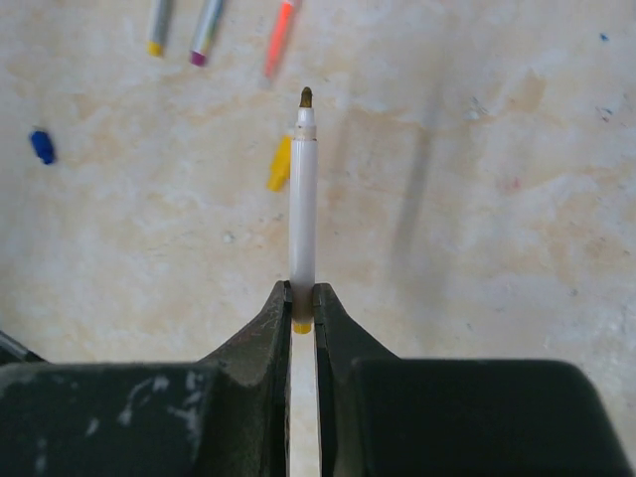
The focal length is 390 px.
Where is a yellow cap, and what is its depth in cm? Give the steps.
Position in the image: (281, 164)
Edges: (276, 190), (287, 135)
Span in the image = sqrt((287 - 276)**2 + (190 - 135)**2) = 56 px
Actual span ~ 3.5 cm
Distance from the camera = focal length * actual span / span in the image = 390 * 3.5 / 56 = 24.4 cm
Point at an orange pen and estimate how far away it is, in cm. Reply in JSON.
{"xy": [283, 22], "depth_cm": 24.7}
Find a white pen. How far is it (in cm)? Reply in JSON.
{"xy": [303, 181], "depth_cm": 12.8}
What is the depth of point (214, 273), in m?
0.28
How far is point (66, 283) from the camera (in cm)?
35.3
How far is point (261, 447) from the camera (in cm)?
6.0
